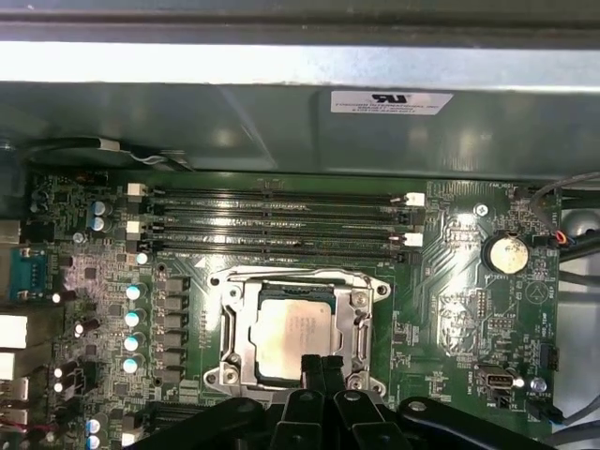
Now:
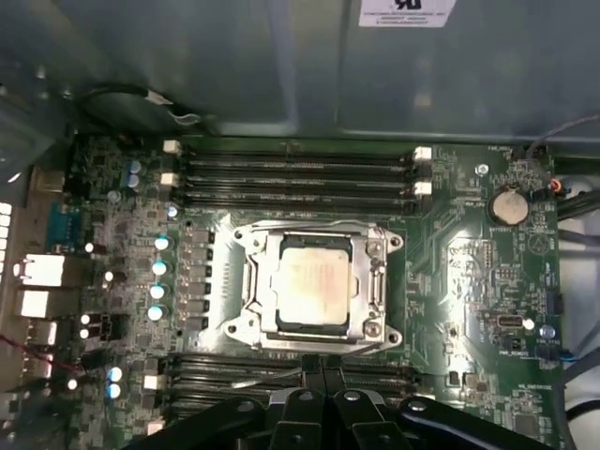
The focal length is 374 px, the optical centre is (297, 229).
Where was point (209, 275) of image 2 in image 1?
[185, 323]
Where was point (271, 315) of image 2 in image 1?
[250, 368]
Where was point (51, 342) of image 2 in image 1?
[24, 398]
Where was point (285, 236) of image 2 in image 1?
[264, 285]
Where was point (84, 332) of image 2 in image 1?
[58, 386]
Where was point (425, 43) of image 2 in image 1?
[413, 122]
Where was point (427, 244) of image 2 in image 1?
[416, 292]
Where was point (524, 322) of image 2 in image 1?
[514, 381]
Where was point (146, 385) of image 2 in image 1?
[124, 443]
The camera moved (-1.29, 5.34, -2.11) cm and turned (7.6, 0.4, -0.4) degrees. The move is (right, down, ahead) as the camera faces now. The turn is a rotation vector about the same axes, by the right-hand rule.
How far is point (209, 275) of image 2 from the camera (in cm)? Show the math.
Same point in image 1: (185, 323)
Lens distortion: small
With the camera's turn undone = (185, 323) rotated by (-7.6, -0.4, 0.4) degrees = (176, 377)
Disparity in y = 377 - 275 = 102 px
Pixels from centre = 377 - 229 = 148 px
Depth = (focal length * move down - pixels from centre * move ahead) / disparity = (374 * 5.34 - 148 * (-2.11)) / 102 = (1997.16 - (-312.28)) / 102 = 2309.44 / 102 = 22.6 cm
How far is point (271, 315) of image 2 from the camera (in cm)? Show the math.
Same point in image 1: (250, 368)
Lens distortion: small
With the camera's turn undone = (250, 368) rotated by (-7.6, -0.4, 0.4) degrees = (243, 428)
Disparity in y = 428 - 315 = 113 px
Pixels from centre = 428 - 229 = 199 px
Depth = (focal length * move down - pixels from centre * move ahead) / disparity = (374 * 5.34 - 199 * (-2.11)) / 113 = (1997.16 - (-419.89)) / 113 = 2417.05 / 113 = 21.4 cm
